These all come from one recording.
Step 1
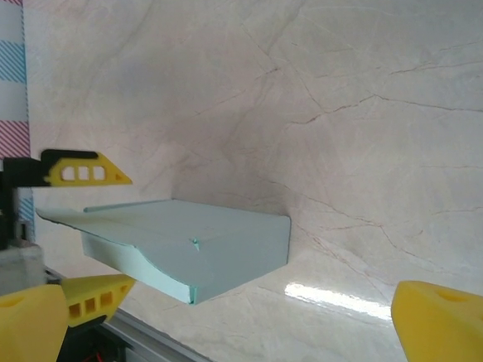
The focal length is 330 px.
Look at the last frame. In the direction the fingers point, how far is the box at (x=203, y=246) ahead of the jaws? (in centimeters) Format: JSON {"estimate_cm": 8.6}
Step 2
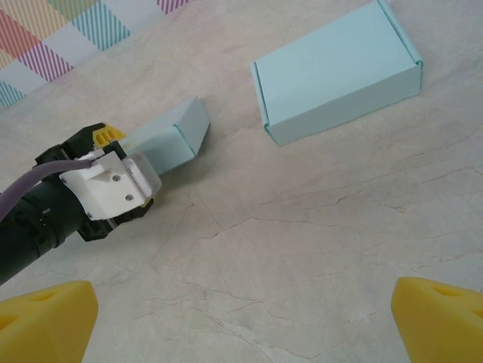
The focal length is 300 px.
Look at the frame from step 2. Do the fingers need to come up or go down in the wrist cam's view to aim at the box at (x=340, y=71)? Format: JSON {"estimate": "up"}
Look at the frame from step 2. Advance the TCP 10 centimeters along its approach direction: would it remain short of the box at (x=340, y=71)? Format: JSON {"estimate": true}
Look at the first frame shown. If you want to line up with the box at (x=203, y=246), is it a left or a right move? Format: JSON {"estimate": "left"}
